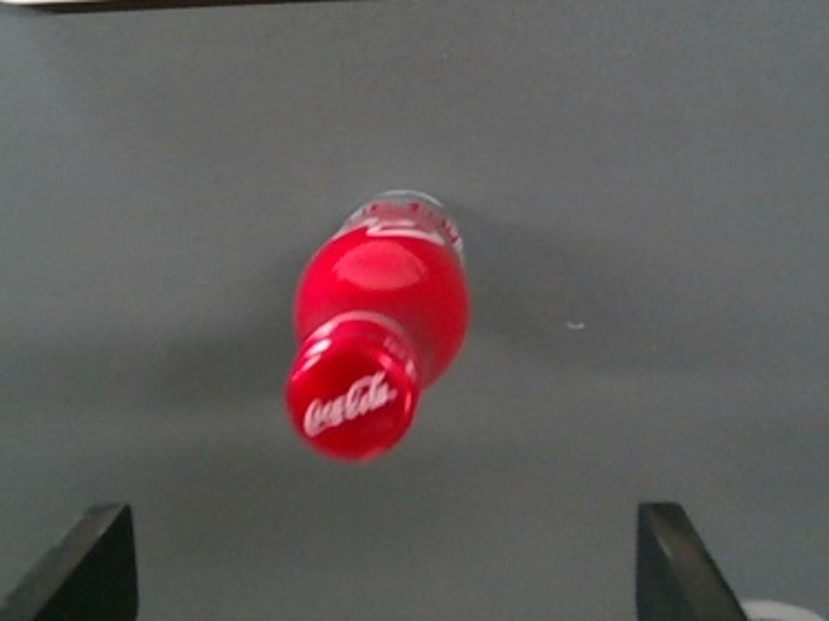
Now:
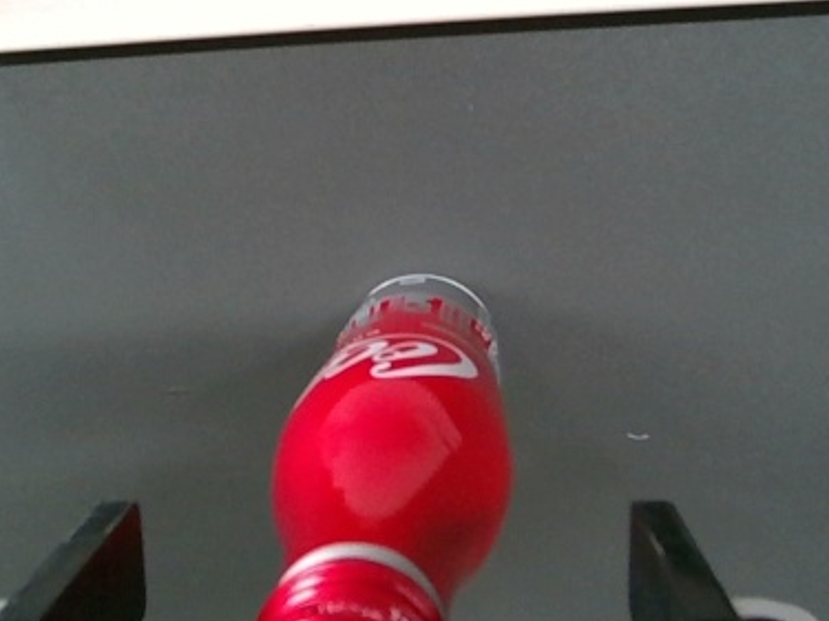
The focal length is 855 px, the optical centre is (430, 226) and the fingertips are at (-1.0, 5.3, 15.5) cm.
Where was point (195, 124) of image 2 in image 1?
[220, 65]
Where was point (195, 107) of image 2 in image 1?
[221, 51]
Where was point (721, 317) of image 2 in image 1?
[644, 229]
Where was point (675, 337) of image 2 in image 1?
[606, 245]
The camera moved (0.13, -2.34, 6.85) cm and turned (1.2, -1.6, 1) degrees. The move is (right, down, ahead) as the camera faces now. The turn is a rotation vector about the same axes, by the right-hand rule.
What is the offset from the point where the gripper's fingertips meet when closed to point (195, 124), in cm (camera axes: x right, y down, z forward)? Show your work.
In image 1: (220, 65)
Lens distortion: small
With the camera's turn undone = (220, 65) rotated by (-1.2, 1.6, -1) degrees = (243, 88)
Shift in x = 243 - 195 = 48 px
Pixels from centre = 243 - 430 = -187 px
Depth = (focal length · move right - pixels from centre · move ahead) / shift = (855 · 0.13 - (-187) · 6.85) / 48 = (111.15 - (-1280.95)) / 48 = 1392.1 / 48 = 29.0 cm
Right of the camera = (x - centre x) · depth / focal length = (195 - 430) · 29.0 / 855 = -8.0 cm
Down from the camera = (y - centre y) · depth / focal length = (124 - 226) · 29.0 / 855 = -3.5 cm
From the fingertips = (right, down, depth) - fingertips = (-8.0, -3.5, 29.0) - (-1.0, 5.3, 15.5) = (-7.0, -8.8, 13.5) cm
Would closing now pinch that exact spot? no
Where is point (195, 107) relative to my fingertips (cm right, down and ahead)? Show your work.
In image 1: (221, 51)
Lens distortion: small
With the camera's turn undone = (221, 51) rotated by (-1.2, 1.6, -1) degrees = (244, 74)
Shift in x = 244 - 195 = 49 px
Pixels from centre = 244 - 430 = -186 px
Depth = (focal length · move right - pixels from centre · move ahead) / shift = (855 · 0.13 - (-186) · 6.85) / 49 = (111.15 - (-1274.1)) / 49 = 1385.25 / 49 = 28.3 cm
Right of the camera = (x - centre x) · depth / focal length = (195 - 430) · 28.3 / 855 = -7.8 cm
Down from the camera = (y - centre y) · depth / focal length = (107 - 226) · 28.3 / 855 = -3.9 cm
From the fingertips = (right, down, depth) - fingertips = (-7.8, -3.9, 28.3) - (-1.0, 5.3, 15.5) = (-6.8, -9.2, 12.8) cm
Would closing now pinch that exact spot? no
